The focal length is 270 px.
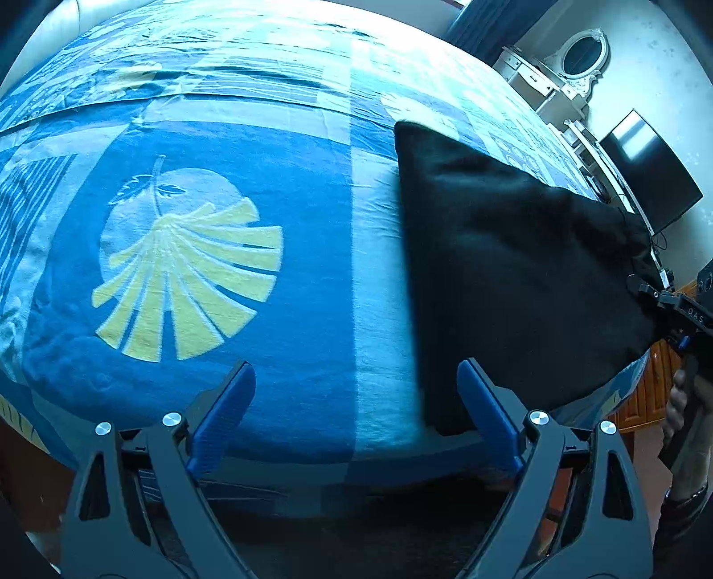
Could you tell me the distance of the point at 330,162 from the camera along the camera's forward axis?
204 millimetres

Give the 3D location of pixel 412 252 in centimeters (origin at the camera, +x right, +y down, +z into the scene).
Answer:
(3.8, -2.4, 18.1)

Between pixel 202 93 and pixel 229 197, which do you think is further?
pixel 202 93

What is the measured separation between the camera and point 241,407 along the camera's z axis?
0.09 m

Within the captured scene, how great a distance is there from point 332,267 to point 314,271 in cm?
1.2

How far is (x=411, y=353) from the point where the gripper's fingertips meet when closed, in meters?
0.04

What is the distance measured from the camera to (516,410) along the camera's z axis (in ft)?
0.24

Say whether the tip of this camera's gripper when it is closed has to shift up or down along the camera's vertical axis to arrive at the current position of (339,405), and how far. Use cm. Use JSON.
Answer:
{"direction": "down", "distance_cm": 2.5}

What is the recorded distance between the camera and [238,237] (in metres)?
0.15

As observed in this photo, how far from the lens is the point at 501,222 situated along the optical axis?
175mm

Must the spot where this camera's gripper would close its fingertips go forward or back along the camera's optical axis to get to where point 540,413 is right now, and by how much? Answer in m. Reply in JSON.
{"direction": "back", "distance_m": 0.063}

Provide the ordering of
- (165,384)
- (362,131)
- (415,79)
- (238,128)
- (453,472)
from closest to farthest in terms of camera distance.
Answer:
1. (165,384)
2. (453,472)
3. (238,128)
4. (362,131)
5. (415,79)

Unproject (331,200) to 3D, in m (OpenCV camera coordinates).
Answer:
(-0.017, -0.063, 0.187)

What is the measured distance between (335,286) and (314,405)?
6.8 cm

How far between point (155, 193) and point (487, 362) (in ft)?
0.76

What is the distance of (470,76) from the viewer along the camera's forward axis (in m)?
0.62

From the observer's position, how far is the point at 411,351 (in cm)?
15.9

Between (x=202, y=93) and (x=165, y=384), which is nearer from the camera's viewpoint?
(x=165, y=384)

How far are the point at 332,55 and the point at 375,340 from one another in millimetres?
463

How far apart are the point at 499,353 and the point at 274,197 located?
171mm

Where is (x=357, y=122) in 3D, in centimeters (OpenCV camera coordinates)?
(0.1, -17.1, 24.6)

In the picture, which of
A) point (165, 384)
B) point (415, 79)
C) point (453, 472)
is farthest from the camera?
point (415, 79)

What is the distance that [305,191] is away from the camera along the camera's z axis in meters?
0.18

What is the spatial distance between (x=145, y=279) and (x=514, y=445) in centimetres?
18.0

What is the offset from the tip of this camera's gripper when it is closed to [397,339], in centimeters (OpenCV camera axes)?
(2.4, -0.5, 2.8)

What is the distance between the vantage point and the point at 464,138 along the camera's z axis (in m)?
0.33
